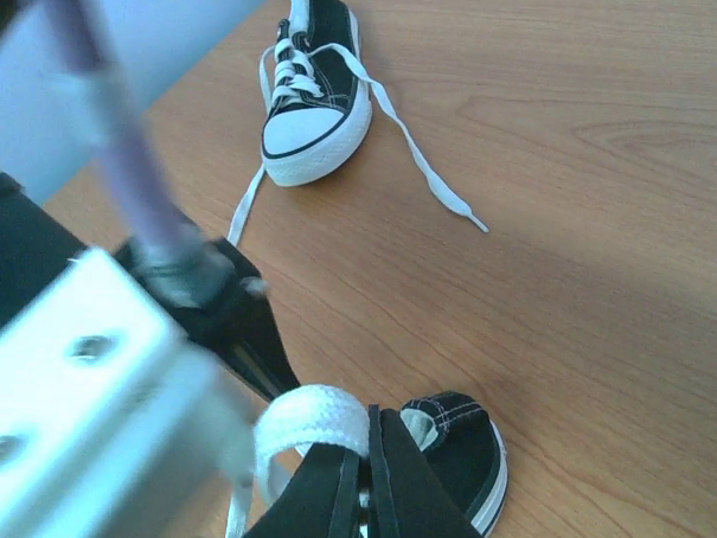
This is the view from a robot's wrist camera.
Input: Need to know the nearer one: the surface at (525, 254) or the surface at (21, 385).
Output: the surface at (21, 385)
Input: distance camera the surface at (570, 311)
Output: roughly 0.244 meters
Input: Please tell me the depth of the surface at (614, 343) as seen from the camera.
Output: roughly 0.227 meters
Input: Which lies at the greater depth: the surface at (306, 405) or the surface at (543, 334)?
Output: the surface at (543, 334)
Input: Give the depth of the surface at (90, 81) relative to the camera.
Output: roughly 0.065 meters
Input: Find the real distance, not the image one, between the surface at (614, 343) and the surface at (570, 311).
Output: roughly 0.026 meters
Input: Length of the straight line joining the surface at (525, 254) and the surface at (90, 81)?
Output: roughly 0.249 meters
